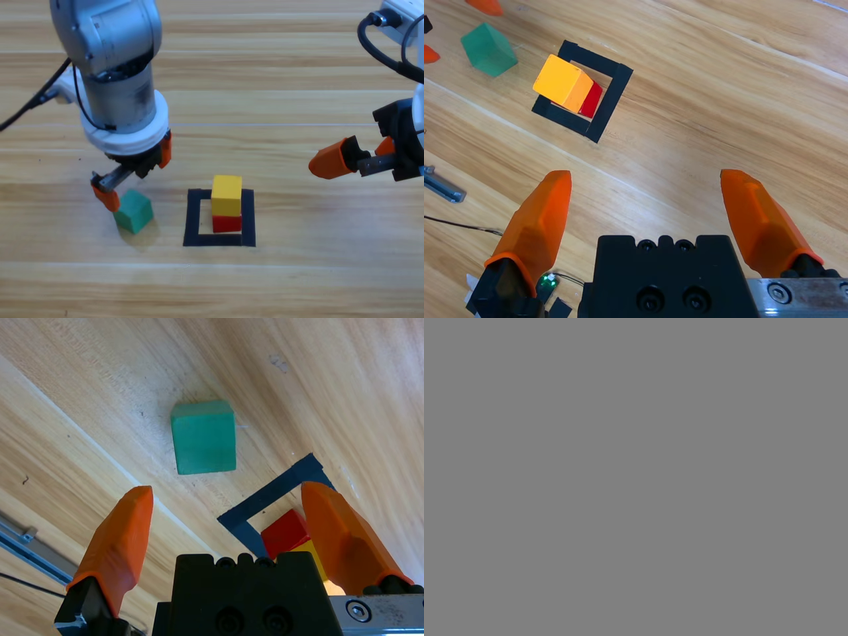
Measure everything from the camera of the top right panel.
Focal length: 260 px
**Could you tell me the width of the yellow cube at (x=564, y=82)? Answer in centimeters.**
about 5.1 centimeters

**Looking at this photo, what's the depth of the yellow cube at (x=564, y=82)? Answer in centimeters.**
about 25.2 centimeters

